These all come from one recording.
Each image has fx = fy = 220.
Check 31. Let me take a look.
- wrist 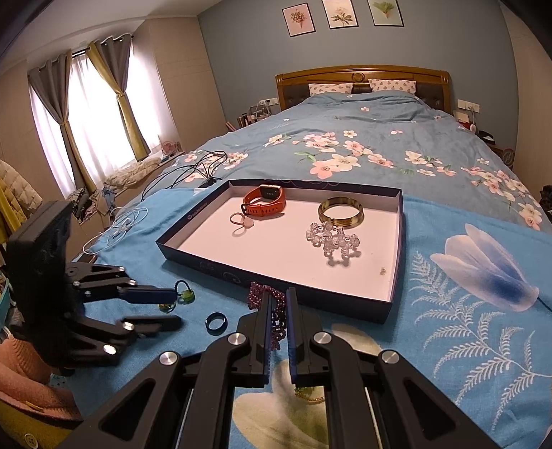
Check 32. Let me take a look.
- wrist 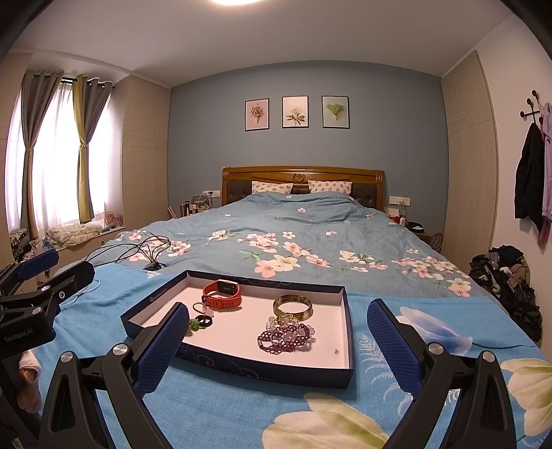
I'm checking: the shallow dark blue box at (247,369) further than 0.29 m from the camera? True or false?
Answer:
false
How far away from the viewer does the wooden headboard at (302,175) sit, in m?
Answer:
2.283 m
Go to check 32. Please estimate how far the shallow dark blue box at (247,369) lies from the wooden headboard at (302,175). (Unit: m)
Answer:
2.220 m
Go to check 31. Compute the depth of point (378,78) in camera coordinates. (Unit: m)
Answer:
1.551 m
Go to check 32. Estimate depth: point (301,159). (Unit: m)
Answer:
2.339 m
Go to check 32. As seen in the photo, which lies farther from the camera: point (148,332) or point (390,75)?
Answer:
point (390,75)
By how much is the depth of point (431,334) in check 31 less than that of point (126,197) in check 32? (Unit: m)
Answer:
2.001 m
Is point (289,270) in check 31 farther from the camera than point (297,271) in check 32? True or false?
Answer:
false
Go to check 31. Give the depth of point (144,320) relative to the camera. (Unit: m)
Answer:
0.146 m
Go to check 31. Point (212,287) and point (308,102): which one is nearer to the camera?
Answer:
point (212,287)
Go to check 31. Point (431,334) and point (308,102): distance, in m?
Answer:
2.026 m
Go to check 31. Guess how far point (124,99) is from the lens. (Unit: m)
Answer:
1.751 m
